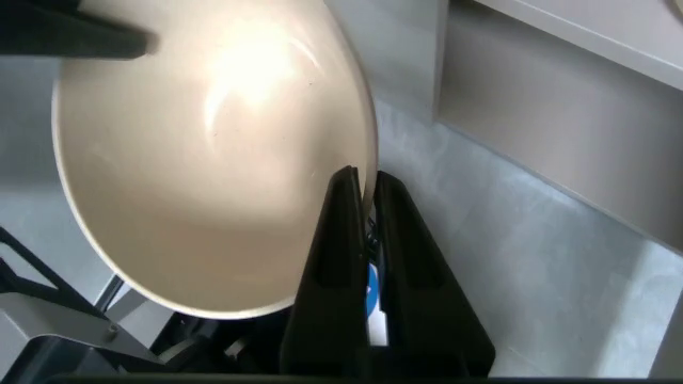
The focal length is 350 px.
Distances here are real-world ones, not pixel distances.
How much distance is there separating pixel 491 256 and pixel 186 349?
0.504 m

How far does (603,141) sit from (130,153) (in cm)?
56.8

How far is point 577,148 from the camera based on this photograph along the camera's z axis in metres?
0.493

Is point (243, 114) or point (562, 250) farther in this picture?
point (562, 250)

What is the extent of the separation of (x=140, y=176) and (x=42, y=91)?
1.499ft

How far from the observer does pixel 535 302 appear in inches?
22.94

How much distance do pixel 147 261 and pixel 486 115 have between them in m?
0.503

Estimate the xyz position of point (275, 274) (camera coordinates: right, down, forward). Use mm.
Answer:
(-30, 41, 166)

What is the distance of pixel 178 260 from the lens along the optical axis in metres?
0.175

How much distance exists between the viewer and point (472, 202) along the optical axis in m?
0.634

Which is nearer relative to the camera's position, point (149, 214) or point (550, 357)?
point (149, 214)

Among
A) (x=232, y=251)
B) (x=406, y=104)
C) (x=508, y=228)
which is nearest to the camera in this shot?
(x=232, y=251)

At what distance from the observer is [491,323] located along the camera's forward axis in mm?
595

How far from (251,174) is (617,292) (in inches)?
25.16

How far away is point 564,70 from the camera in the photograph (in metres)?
0.507

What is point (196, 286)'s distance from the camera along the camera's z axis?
0.165 meters

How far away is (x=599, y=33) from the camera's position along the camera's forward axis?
23.5 cm

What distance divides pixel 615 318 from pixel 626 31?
51.2cm

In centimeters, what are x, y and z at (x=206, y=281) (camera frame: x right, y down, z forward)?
(-6.4, 4.5, 16.8)

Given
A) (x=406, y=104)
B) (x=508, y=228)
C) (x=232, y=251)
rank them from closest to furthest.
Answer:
(x=232, y=251) < (x=406, y=104) < (x=508, y=228)

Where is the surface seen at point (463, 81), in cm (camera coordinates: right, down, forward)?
(19.5, -16.6, 54.4)

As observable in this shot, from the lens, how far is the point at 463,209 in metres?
0.636
